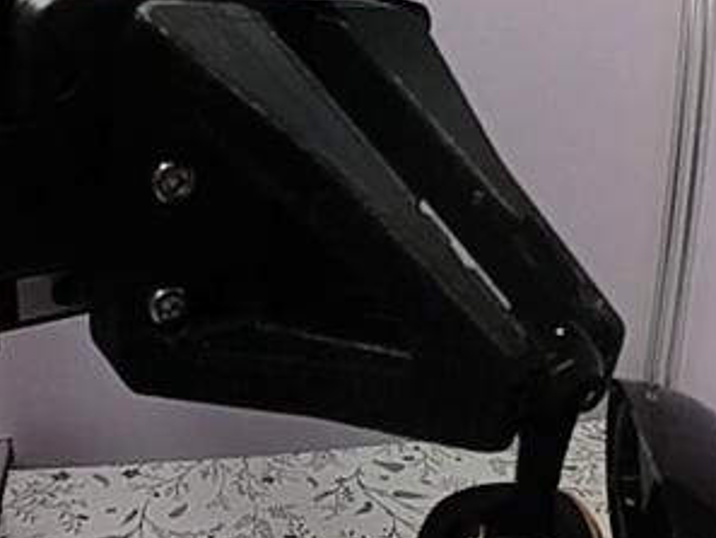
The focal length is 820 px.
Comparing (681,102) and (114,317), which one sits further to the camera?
(681,102)

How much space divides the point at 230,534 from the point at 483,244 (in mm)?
546

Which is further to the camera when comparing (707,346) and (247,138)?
(707,346)

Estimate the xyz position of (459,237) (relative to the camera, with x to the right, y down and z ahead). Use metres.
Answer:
(0.014, -0.004, 0.117)

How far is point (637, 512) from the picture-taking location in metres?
0.089

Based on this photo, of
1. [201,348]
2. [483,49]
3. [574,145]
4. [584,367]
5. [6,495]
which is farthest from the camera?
[574,145]

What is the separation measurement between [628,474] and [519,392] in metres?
0.016

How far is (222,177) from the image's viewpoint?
0.126m

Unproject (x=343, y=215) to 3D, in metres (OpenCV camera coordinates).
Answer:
(-0.002, -0.007, 0.104)

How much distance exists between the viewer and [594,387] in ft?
0.323

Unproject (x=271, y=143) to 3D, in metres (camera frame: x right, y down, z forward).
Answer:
(-0.012, -0.016, 0.108)

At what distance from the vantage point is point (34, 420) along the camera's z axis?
0.747m

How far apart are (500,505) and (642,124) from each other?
859mm

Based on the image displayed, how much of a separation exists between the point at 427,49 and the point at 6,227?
0.256ft

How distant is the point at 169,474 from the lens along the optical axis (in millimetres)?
702

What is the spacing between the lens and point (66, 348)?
0.743 meters

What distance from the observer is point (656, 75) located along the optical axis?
2.859 feet

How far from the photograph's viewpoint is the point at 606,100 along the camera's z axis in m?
0.857

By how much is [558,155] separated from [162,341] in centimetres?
77.4

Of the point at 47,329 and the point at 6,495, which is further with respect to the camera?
the point at 47,329

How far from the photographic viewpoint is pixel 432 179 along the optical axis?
0.397ft

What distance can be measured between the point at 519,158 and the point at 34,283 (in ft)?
2.448

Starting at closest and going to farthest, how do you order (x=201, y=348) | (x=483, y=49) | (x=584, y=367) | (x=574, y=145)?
(x=584, y=367)
(x=201, y=348)
(x=483, y=49)
(x=574, y=145)
